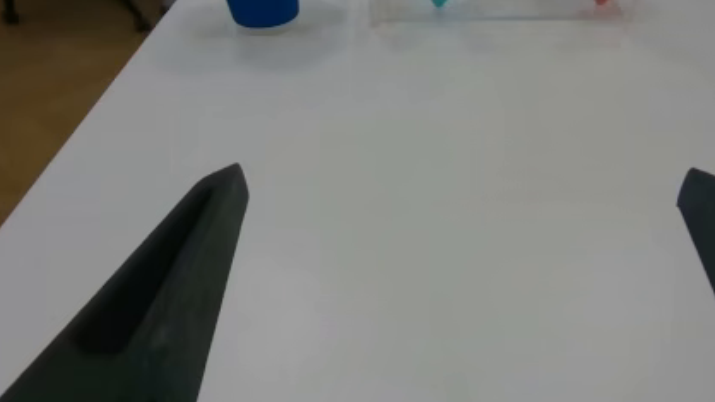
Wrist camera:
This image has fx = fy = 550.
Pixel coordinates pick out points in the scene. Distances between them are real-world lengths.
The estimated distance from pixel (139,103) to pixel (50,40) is 210.0 centimeters.
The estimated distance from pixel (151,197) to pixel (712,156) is 35.4 centimeters.
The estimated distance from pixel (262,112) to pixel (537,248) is 22.2 centimeters.
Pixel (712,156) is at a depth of 33.3 centimeters.
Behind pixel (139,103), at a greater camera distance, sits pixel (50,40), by 177.9 centimeters.
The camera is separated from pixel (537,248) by 29.0 centimeters.
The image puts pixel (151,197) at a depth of 34.9 centimeters.
